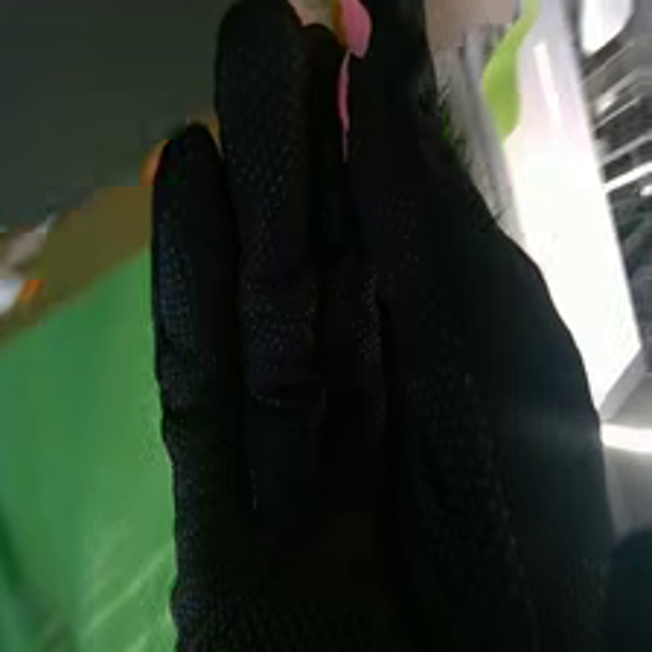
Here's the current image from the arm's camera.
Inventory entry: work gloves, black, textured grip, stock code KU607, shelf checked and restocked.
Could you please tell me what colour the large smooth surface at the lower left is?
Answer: Bright green
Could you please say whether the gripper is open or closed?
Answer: I can't tell, as no gripper jaws are clearly visible and a black glove blocks most of the view.
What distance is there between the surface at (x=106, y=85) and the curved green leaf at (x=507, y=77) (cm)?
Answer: 332
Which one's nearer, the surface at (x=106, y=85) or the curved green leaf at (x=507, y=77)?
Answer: surface at (x=106, y=85)
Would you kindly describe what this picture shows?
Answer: A black gloved hand with a dotted texture fills most of the view, with a green surface to the left, a bit of pink at the top, and bright, blurry white and metallic-looking shapes to the right.
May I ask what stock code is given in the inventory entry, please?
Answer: The stock code given is KU607.
